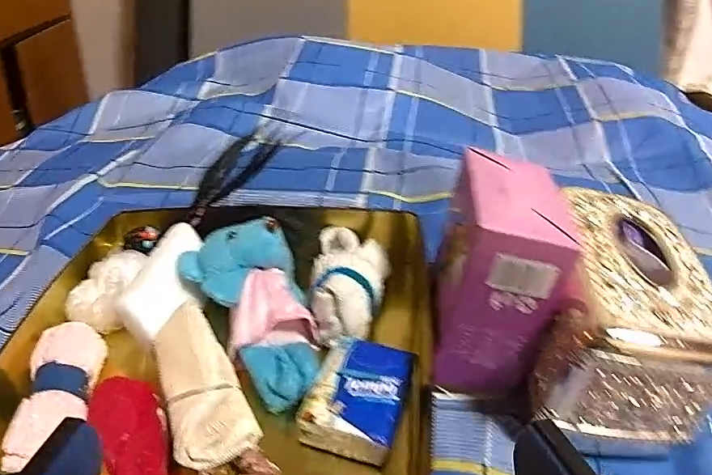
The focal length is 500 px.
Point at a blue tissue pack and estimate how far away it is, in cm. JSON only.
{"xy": [363, 396], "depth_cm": 27.9}
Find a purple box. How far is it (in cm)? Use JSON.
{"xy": [497, 290], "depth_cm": 25.1}
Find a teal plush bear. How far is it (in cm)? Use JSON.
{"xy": [242, 259], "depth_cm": 34.2}
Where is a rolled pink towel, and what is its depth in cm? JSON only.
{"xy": [44, 396], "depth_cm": 27.9}
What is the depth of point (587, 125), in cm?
67.1
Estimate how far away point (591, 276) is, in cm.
24.2
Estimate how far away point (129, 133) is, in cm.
75.9
